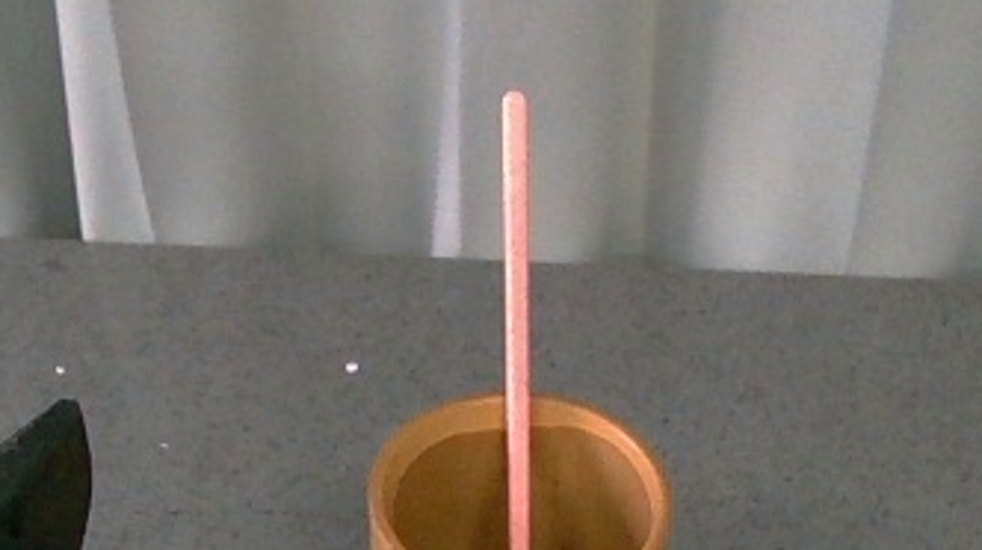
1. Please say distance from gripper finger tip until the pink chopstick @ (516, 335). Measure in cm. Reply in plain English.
24.4 centimetres away.
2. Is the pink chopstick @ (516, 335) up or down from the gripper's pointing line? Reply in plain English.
Go down.
